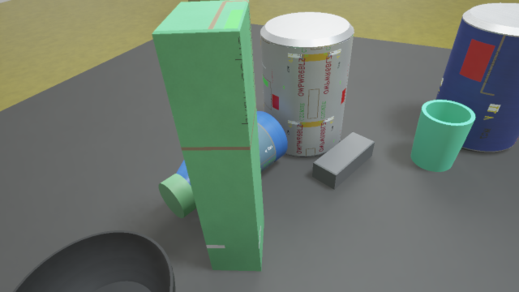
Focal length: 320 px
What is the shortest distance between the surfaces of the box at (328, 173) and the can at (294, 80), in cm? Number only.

0.7

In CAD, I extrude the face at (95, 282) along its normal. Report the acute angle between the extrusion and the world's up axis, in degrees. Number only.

47

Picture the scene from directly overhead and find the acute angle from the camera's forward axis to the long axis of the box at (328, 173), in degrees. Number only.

48

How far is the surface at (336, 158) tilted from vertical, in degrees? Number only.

90

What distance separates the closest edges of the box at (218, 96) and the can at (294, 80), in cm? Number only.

7.6

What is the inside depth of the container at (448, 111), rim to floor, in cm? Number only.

4.6

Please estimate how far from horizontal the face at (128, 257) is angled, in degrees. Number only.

62

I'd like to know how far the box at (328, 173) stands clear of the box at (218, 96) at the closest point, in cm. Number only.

6.2

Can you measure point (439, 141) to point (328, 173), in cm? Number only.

9.0

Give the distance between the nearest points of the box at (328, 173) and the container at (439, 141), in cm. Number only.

3.3

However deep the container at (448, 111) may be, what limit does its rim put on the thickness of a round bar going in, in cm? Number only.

3.2

